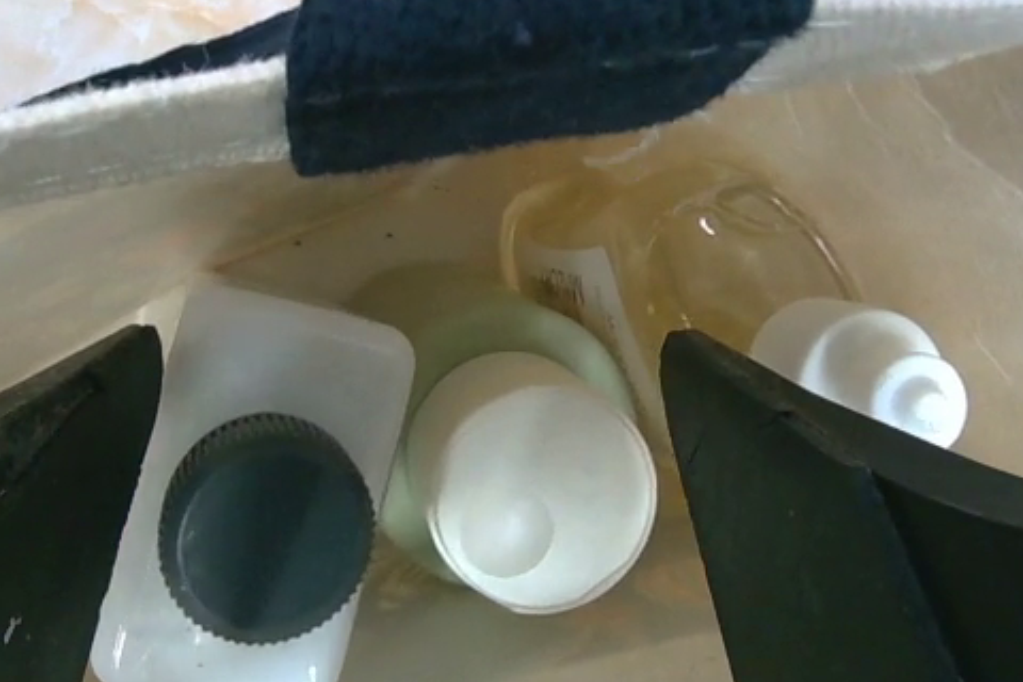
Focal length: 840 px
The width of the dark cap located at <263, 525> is 1.4 inches.
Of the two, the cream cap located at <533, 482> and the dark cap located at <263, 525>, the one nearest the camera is the dark cap.
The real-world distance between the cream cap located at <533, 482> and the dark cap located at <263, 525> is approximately 2.2 inches.
